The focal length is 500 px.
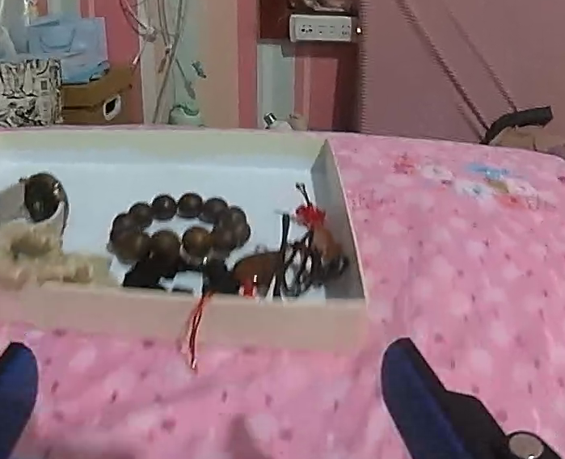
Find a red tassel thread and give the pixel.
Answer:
(195, 326)

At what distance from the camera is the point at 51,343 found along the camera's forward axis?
24.0cm

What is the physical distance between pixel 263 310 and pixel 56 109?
767mm

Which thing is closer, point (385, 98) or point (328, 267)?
point (328, 267)

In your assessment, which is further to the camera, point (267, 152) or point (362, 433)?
point (267, 152)

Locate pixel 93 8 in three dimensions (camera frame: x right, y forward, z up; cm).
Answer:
(-44.6, 106.3, 53.8)

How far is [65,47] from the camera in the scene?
1018 mm

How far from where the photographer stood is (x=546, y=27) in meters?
0.992

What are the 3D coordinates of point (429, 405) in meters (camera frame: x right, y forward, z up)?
(0.030, 0.091, -0.034)

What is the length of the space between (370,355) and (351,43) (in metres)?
0.999

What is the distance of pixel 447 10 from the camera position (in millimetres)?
979

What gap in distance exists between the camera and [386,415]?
21.3 centimetres

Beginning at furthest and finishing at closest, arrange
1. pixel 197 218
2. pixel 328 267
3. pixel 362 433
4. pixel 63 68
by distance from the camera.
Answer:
1. pixel 63 68
2. pixel 197 218
3. pixel 328 267
4. pixel 362 433

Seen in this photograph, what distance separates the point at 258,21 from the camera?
3.573 ft

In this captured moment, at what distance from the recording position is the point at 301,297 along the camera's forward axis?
0.292m

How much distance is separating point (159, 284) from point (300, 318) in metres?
0.093

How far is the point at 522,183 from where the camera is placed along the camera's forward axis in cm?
44.3

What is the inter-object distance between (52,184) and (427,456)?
307 millimetres
